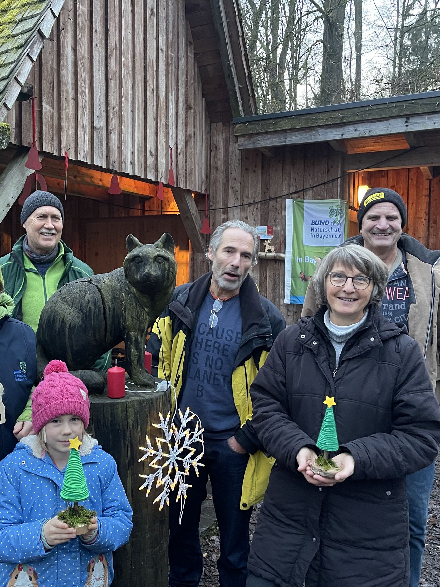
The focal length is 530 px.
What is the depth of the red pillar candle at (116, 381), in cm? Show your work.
Edge pixels: (116, 364), (116, 398)
True size ~ 14.0 cm
Size in pixels = 398 - 364 = 34 px
Depth = focal length * true size / size in pixels = 530 * 14.0 / 34 = 218.2 cm
